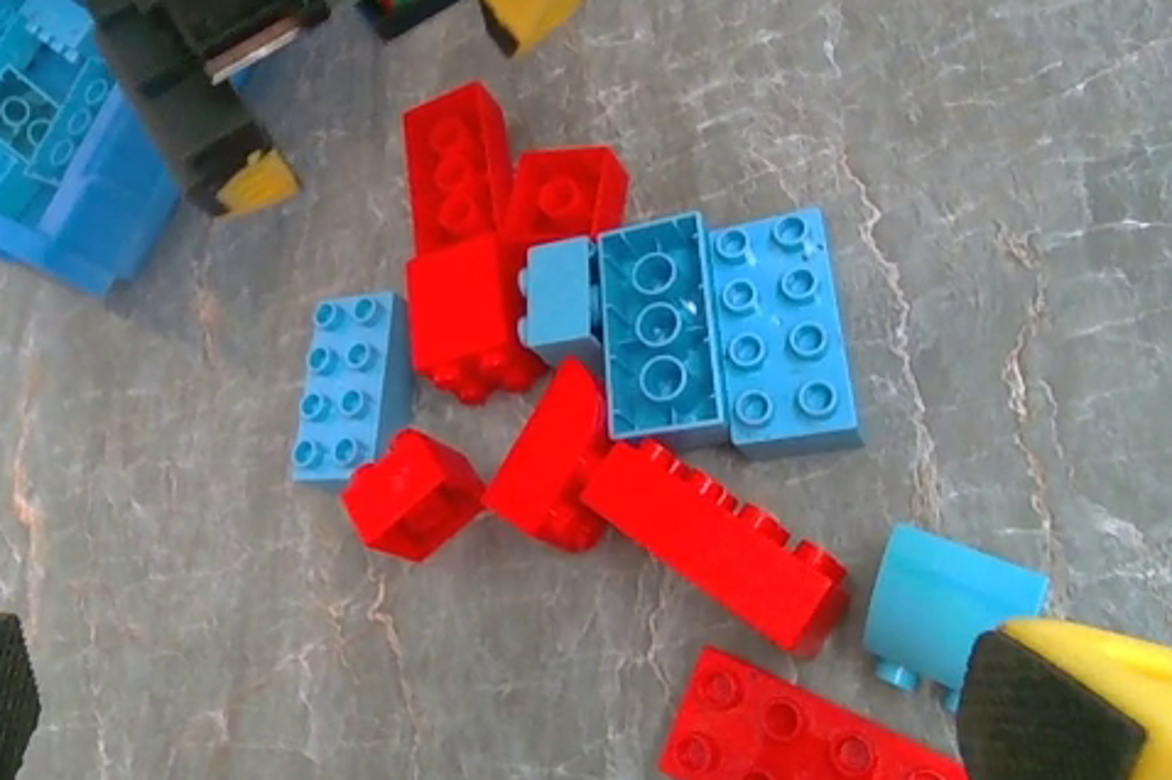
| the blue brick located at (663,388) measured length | 7 cm |
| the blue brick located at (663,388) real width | 3 cm |
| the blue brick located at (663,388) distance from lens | 27 cm |
